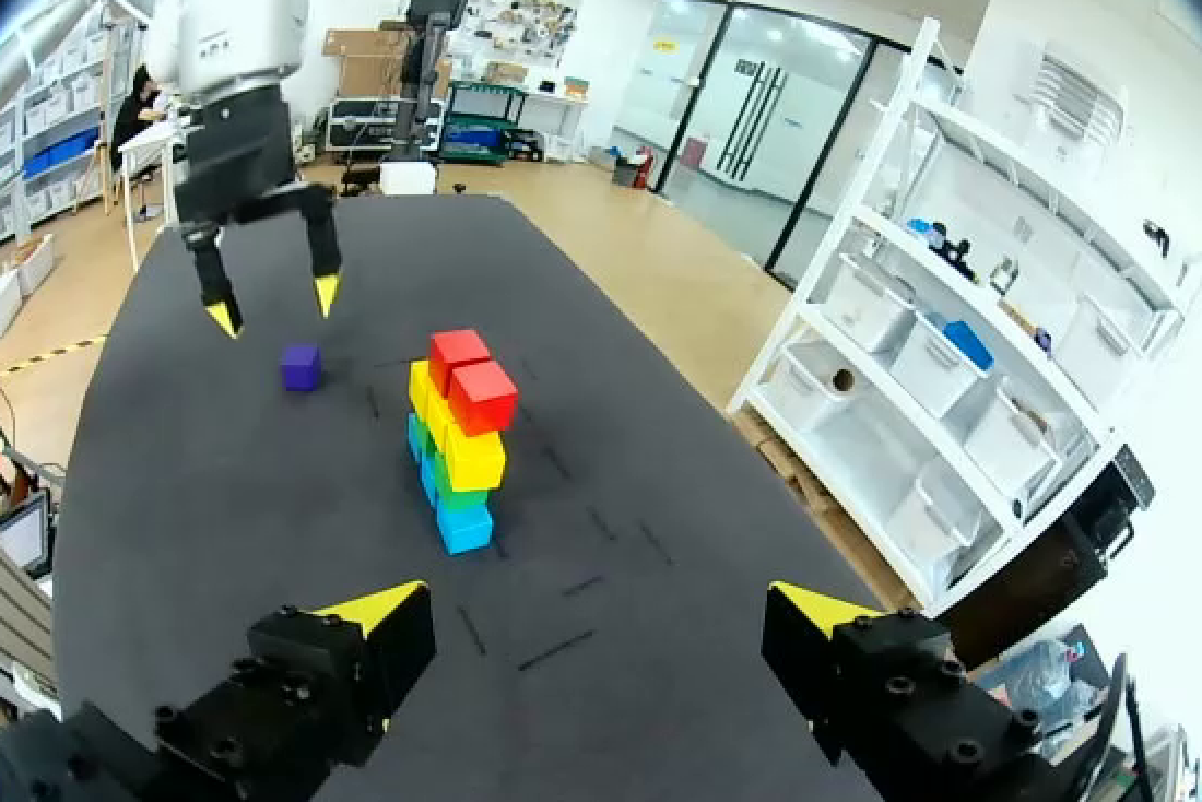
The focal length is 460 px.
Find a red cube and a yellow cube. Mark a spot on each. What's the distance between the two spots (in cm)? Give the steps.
Red cube: at (481, 390), depth ≈ 25.4 cm
Yellow cube: at (477, 460), depth ≈ 26.5 cm
Difference in the image plane ≈ 4.1 cm
Depth difference = 26.5 − 25.4 = 1.1 cm
Straight-line distance = √(difference in the image plane² + depth difference²) = √(4.1² + 1.1²) = 4.2 cm
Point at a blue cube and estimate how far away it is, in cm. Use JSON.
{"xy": [466, 529], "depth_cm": 29.0}
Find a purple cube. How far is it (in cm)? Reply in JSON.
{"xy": [302, 357], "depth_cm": 33.4}
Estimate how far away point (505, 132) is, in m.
3.448
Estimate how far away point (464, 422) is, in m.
0.261
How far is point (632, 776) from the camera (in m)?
0.225
